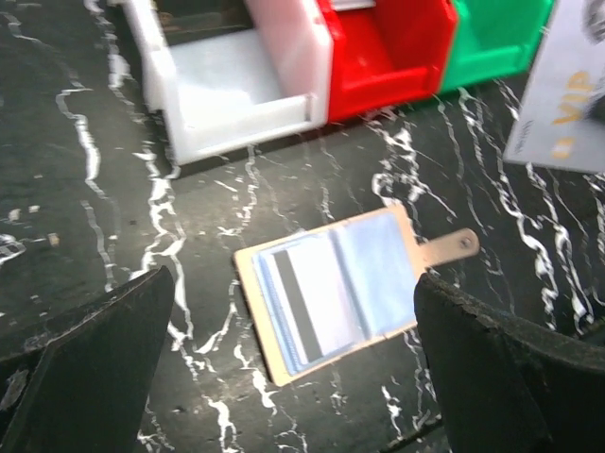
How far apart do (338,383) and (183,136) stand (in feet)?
0.718

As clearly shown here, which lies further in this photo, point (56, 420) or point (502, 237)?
point (502, 237)

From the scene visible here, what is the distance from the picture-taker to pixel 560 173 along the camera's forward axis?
453 millimetres

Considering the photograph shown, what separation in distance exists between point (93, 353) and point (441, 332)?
0.309ft

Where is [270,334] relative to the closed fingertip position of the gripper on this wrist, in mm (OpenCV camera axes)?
(-19, 61, 151)

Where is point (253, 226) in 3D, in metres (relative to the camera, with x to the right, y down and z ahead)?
(-0.038, 0.000, 0.320)

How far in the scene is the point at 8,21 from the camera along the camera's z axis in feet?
0.933

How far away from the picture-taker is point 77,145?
0.285 meters

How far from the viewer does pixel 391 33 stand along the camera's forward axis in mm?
381

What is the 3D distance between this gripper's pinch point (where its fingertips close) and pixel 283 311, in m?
0.162

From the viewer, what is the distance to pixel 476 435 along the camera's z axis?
98 millimetres

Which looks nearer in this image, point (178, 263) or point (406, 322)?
point (178, 263)

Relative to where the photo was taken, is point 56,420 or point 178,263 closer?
point 56,420

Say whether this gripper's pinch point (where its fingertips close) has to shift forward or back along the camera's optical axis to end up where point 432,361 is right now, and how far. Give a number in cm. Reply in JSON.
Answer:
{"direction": "back", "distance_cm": 2.0}

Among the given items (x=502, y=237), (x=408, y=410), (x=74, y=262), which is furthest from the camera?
(x=502, y=237)

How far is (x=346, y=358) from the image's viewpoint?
0.327 meters

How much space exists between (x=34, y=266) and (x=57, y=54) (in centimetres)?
15.4

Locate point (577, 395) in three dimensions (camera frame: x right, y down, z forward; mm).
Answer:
(43, 26, 63)

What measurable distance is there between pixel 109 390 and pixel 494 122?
0.443 meters

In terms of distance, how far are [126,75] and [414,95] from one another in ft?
0.777

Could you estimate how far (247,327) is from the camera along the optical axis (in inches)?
11.98

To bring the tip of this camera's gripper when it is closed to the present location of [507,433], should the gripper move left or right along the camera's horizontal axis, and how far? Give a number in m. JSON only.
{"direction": "right", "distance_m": 0.047}

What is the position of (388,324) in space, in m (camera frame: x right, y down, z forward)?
(0.071, 0.081, 0.340)

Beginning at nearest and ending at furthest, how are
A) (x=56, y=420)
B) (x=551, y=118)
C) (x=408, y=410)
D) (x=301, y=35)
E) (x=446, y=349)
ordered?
(x=56, y=420), (x=446, y=349), (x=551, y=118), (x=301, y=35), (x=408, y=410)

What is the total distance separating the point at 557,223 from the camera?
438 millimetres

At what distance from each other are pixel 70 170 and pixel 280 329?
18.7 centimetres

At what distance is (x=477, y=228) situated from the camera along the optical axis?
1.307ft
